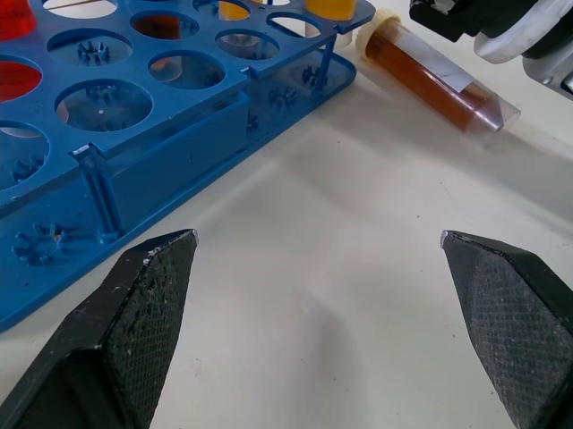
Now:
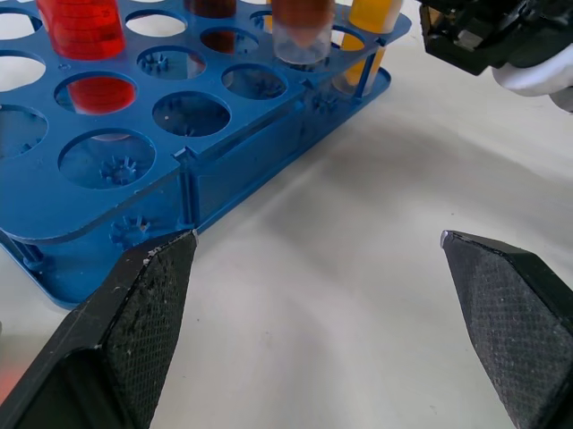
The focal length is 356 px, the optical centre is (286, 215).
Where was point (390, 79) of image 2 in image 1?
[355, 71]
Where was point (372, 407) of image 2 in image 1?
out of view
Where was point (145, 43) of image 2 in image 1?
[61, 25]
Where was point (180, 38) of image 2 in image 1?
[106, 21]
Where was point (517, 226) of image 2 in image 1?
[489, 228]
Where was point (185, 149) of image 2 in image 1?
[89, 146]
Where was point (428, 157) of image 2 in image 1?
[394, 154]
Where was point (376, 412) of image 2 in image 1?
out of view
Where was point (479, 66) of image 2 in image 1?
moved
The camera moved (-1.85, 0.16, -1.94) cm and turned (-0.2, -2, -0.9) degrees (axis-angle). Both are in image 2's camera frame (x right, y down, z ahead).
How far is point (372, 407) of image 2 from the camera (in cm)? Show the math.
In image 1: out of view, so can't triangulate
Depth by eye ≈ 12.2 cm
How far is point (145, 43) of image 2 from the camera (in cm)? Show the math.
In image 1: (61, 25)
Lens distortion: small
With the camera's turn undone = (61, 25) rotated by (0.2, 2, 0.9) degrees = (81, 24)
Shift in x = 81 - 145 = -64 px
Pixels from centre = 81 - 286 = -205 px
Depth = (focal length × move right - pixels from centre × move ahead) / shift = (356 × (-1.85) - (-205) × (-1.94)) / (-64) = (-658.6 - 397.7) / (-64) = -1056.3 / (-64) = 16.5 cm
